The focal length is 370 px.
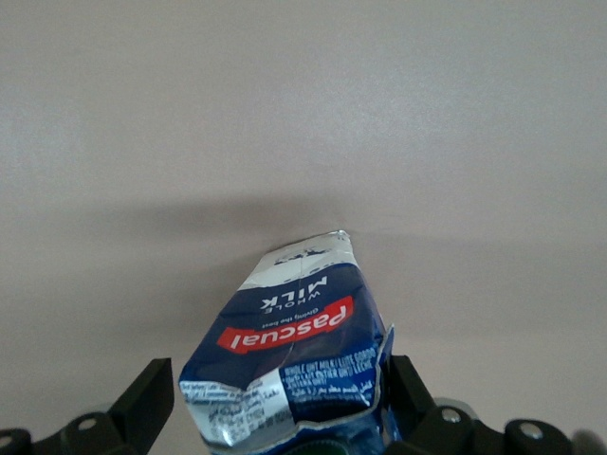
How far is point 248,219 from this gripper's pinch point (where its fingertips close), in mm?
159

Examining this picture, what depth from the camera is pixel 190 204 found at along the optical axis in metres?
0.301

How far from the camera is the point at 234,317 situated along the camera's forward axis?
0.536 ft

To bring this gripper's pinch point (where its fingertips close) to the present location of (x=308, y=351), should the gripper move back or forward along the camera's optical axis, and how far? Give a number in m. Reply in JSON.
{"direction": "back", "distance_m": 0.045}

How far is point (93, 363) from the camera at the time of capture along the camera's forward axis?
32.8cm

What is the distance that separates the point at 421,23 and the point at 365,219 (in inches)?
6.08

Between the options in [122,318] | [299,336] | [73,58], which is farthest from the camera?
[122,318]

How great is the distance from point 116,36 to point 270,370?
11.26 inches

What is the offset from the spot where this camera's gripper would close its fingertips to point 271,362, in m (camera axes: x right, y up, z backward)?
(0.000, 0.017, 0.047)

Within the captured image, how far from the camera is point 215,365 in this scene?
4.78 inches

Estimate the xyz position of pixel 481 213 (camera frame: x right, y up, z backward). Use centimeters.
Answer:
(14.4, 1.2, -29.9)

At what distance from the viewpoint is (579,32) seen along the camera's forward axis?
10.76 inches

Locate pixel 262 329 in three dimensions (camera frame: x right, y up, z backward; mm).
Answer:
(-17, -40, -145)

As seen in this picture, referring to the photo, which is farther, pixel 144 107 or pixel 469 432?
pixel 144 107

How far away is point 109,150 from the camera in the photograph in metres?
0.294

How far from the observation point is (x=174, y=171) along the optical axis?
0.972 ft

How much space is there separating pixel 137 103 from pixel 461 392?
1.216 feet

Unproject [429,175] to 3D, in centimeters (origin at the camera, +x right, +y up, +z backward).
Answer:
(9.9, 4.3, -29.4)

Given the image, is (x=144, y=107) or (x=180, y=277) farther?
(x=180, y=277)

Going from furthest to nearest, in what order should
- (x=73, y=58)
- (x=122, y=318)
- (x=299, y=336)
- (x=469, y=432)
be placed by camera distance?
(x=122, y=318), (x=73, y=58), (x=299, y=336), (x=469, y=432)

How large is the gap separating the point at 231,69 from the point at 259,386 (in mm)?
246

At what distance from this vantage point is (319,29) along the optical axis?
0.903ft

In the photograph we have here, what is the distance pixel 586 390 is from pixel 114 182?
0.449 meters

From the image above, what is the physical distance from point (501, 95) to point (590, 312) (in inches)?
7.95

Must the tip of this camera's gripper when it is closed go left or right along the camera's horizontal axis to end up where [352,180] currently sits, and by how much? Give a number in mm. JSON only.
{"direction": "right", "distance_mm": 48}

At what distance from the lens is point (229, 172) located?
0.296 m

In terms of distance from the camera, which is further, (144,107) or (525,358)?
(525,358)
